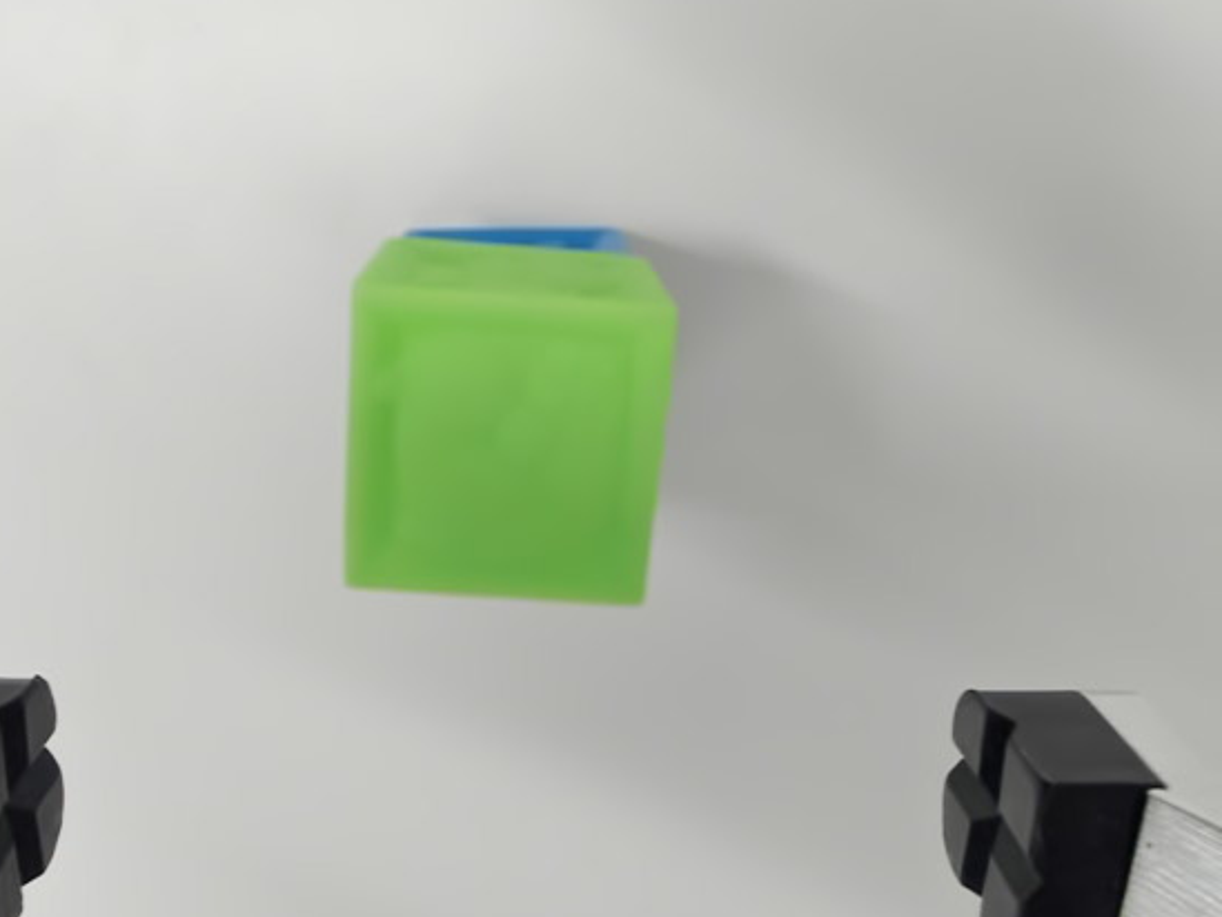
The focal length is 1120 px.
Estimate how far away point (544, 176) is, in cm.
28.2
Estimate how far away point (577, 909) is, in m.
0.338
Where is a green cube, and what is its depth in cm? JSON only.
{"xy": [513, 368], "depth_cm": 18.8}
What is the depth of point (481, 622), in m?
0.314
